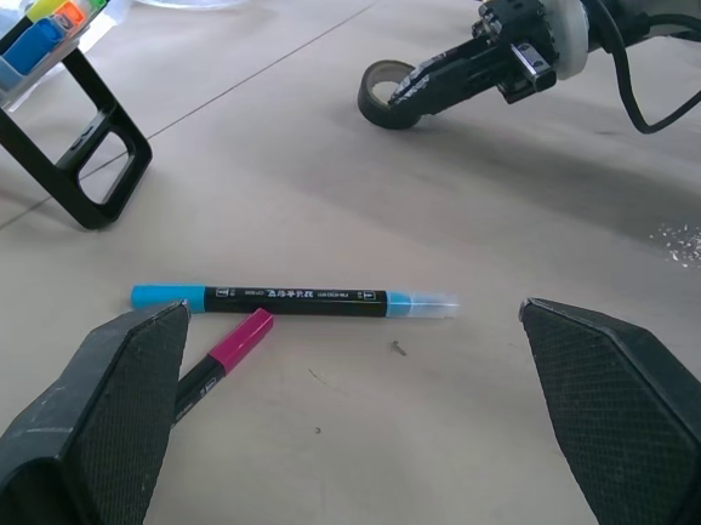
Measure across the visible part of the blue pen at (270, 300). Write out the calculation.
Actual size ≈ 14.6 cm
Edge pixels: (130, 297), (456, 304)
Size in pixels = √((456 - 130)² + (304 - 297)²) = 326 px
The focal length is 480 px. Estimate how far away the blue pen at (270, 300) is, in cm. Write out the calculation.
Distance from the camera = focal length · actual size / size in pixels = 480 · 14.6 / 326 = 21.5 cm
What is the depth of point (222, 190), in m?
0.28
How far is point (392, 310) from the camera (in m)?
0.21
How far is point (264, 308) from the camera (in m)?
0.21
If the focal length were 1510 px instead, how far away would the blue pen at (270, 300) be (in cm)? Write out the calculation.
Distance from the camera = focal length · actual size / size in pixels = 1510 · 14.6 / 326 = 67.6 cm
